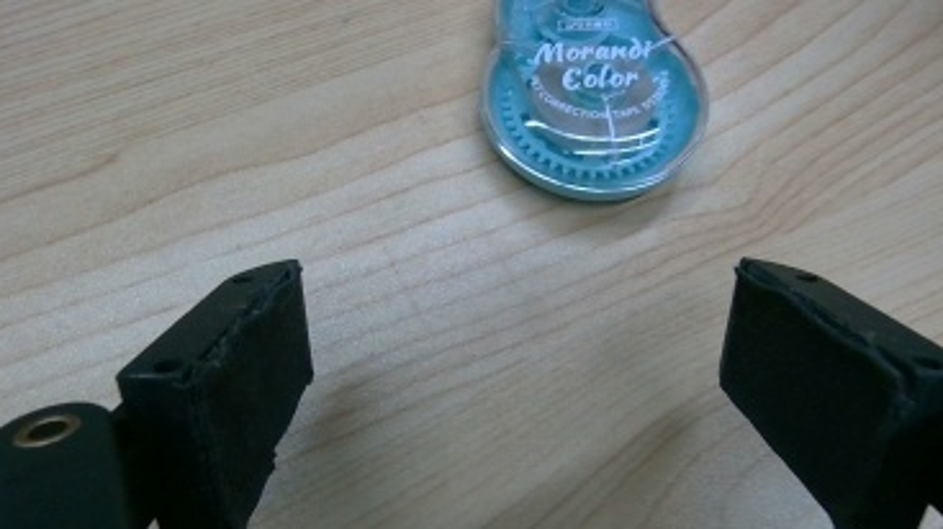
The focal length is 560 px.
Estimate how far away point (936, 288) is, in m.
0.123
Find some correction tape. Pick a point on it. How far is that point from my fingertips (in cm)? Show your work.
Where the fingertips would meet: at (505, 284), depth: about 10.8 cm
Correction tape: at (597, 96), depth: about 12.1 cm
Ahead = object depth - fingertip depth = 12.1 - 10.8 = 1.3 cm
Right of the fingertips: about 2.1 cm
Down from the fingertips: about -4.1 cm
Total distance = sqrt(ahead^2 + right^2 + down^2) = sqrt(1.3^2 + 2.1^2 + (-4.1)^2) = 4.8 cm
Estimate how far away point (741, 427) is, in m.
0.109
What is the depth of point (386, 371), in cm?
11.1
